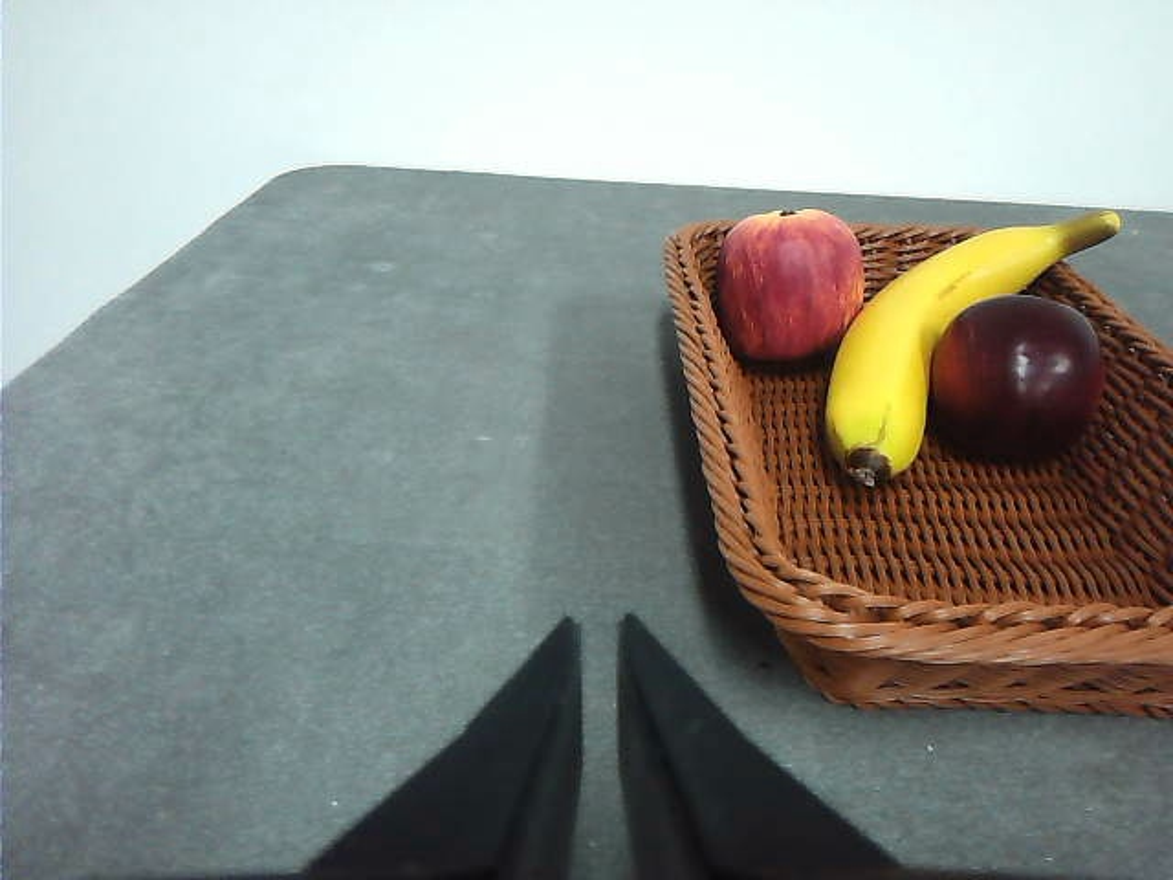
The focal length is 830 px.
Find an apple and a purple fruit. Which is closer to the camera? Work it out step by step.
Apple: pixel (789, 279), depth ~ 37.2 cm
Purple fruit: pixel (1018, 373), depth ~ 32.2 cm
Comparison: 32.2 < 37.2
Closer to the camera: purple fruit
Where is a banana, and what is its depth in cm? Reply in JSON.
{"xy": [908, 330], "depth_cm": 36.1}
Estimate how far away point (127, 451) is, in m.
0.345
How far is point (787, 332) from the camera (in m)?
0.384
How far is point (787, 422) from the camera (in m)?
0.371
